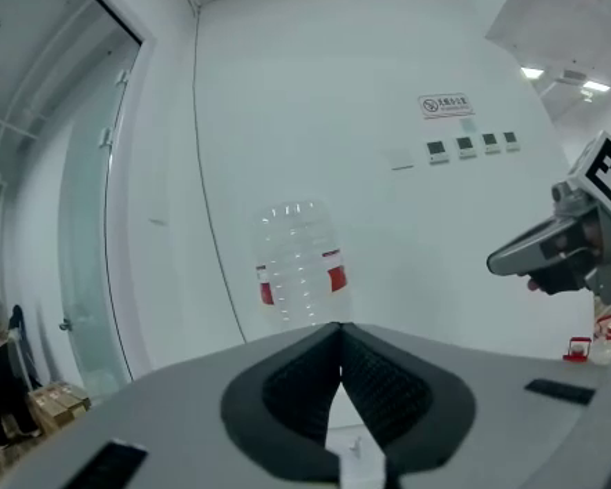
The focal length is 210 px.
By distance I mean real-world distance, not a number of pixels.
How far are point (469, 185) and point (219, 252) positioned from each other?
3.311 feet

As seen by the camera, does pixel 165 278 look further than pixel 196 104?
No

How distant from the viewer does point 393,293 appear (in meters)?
0.691

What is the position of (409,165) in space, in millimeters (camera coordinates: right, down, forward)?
(387, -295, 684)

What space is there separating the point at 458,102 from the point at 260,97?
34.83 inches

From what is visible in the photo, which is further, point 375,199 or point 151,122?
point 151,122

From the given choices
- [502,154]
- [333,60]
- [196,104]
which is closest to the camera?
[502,154]

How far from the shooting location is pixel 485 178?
623 mm

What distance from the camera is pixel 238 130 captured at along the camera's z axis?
31.86 inches

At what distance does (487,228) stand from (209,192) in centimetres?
111.8

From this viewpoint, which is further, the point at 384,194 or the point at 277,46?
the point at 277,46

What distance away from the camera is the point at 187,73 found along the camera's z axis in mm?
882

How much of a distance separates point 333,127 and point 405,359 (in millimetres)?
839

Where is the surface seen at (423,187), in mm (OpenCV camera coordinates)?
(433, -207, 674)

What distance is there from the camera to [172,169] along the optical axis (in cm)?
85.9

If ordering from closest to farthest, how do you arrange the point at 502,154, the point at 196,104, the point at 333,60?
the point at 502,154
the point at 333,60
the point at 196,104

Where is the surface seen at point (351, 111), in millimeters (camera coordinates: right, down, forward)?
(177, -537, 726)

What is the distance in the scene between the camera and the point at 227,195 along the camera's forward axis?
2.643 ft

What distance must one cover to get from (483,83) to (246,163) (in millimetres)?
1175

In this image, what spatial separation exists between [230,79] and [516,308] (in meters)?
1.658

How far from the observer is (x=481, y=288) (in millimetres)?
625

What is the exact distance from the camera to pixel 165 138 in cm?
85.1

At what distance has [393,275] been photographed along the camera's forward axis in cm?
69.2
